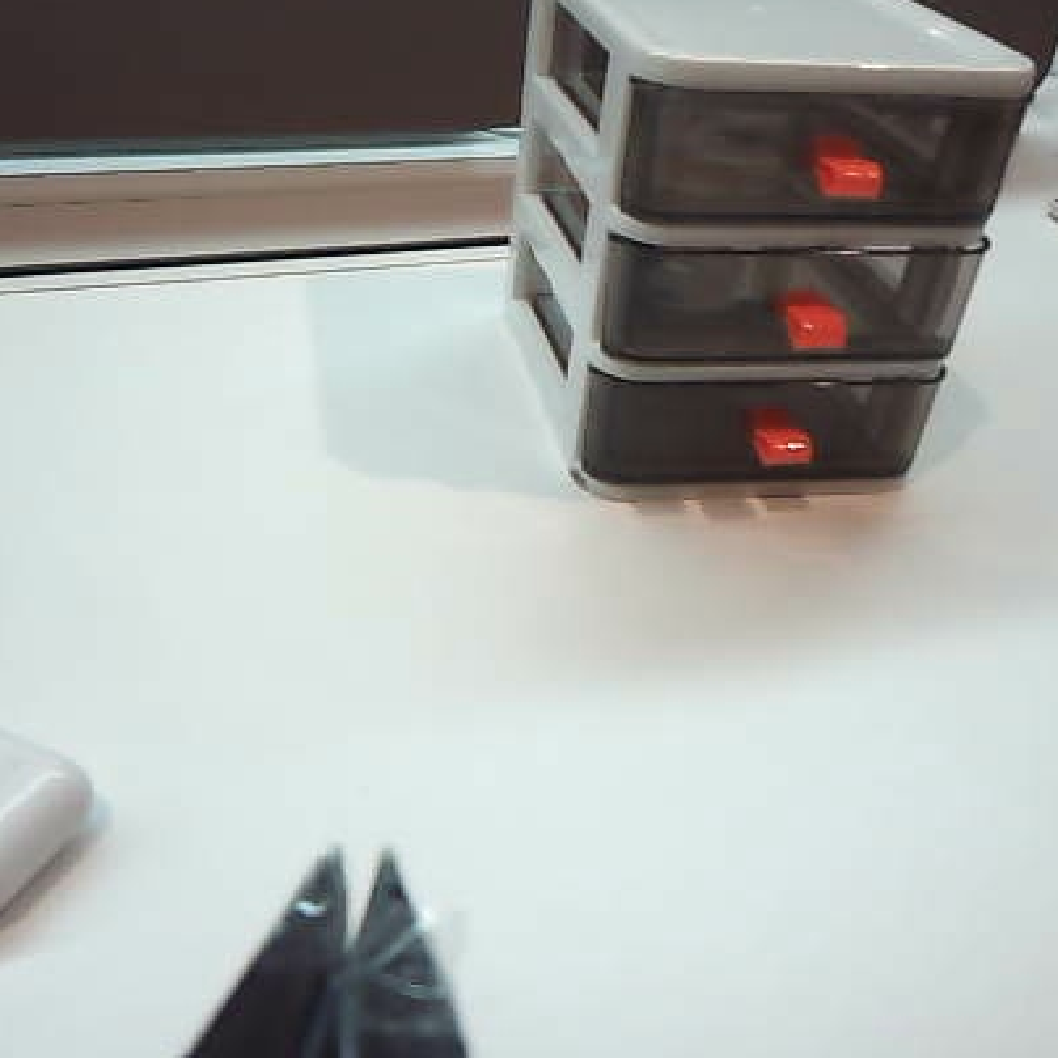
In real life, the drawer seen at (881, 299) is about 120 mm long.
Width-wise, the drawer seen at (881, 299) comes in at 38 mm.
